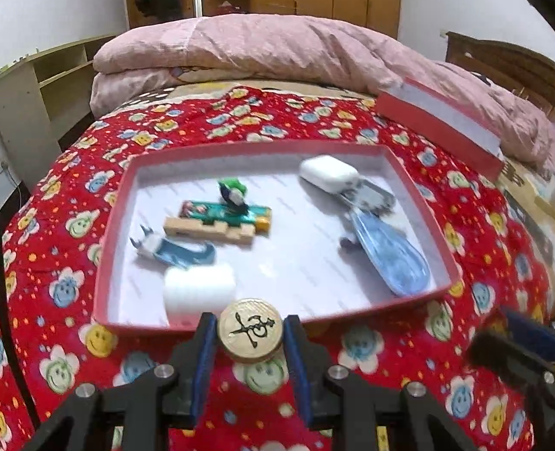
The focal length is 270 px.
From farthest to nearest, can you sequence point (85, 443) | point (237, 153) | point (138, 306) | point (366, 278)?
point (237, 153) > point (366, 278) > point (138, 306) > point (85, 443)

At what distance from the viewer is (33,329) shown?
137 millimetres

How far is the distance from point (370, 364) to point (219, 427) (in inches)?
4.50

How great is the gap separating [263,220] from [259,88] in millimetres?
513

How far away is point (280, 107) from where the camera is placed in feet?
1.45

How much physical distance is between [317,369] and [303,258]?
0.438 feet

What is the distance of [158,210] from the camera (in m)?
0.23

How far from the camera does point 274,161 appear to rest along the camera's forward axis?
10.64 inches

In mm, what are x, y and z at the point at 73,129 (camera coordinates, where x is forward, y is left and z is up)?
(1434, 1473, 780)

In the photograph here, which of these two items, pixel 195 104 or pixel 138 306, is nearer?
pixel 138 306

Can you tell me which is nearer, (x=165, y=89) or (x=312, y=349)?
(x=312, y=349)

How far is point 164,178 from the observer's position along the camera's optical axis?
0.827 ft

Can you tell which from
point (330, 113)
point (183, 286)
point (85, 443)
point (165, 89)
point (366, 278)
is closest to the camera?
point (85, 443)

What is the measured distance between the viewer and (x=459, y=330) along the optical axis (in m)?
0.18

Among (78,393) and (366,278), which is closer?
(78,393)

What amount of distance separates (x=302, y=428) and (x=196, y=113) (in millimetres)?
444

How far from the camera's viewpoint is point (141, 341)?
0.15 m

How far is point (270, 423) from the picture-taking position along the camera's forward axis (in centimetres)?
13.4

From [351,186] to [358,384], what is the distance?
0.647ft

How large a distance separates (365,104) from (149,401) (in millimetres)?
629

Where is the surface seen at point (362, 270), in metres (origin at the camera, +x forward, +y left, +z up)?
(0.209, -0.071, -0.036)

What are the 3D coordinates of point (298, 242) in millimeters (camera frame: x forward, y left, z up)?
(219, -17, -14)

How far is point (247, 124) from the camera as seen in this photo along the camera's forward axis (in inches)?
13.94
